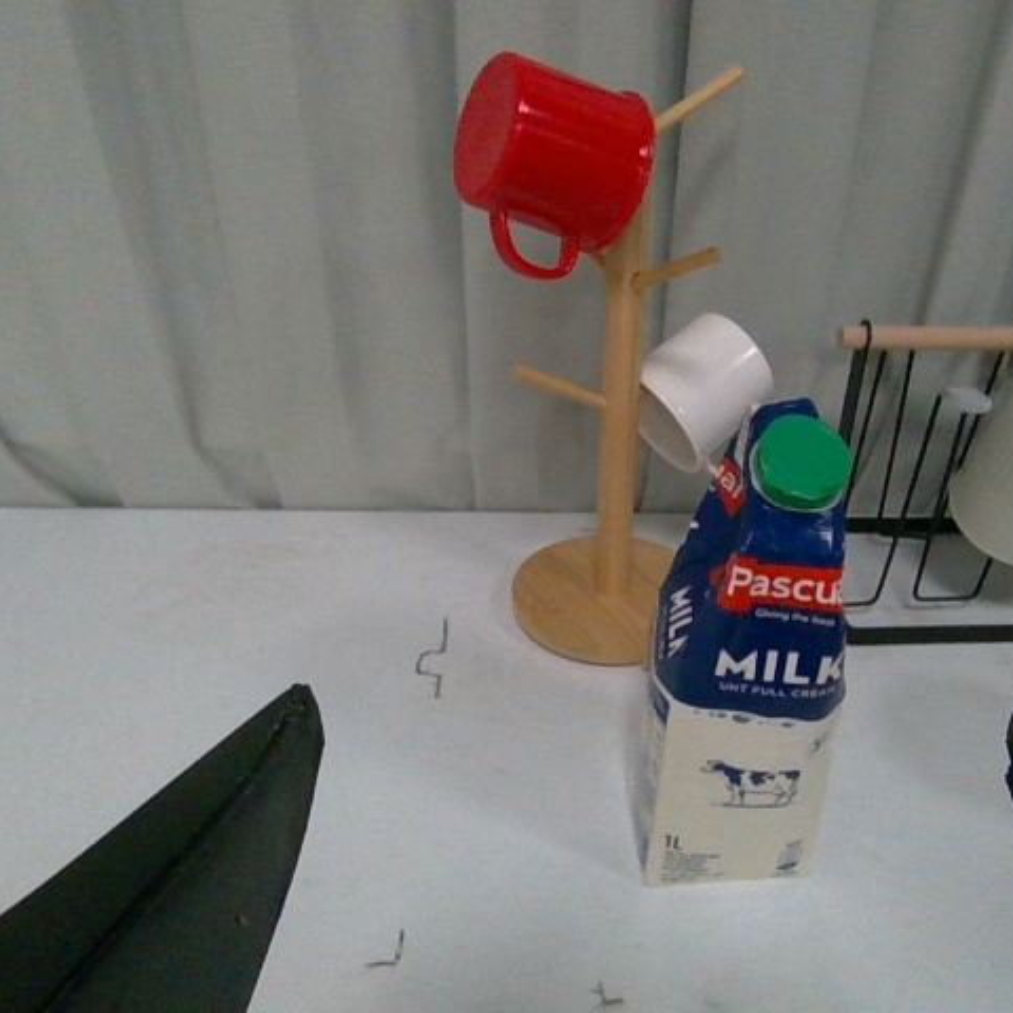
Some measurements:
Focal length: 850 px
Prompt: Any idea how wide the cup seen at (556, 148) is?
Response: About 0.088m

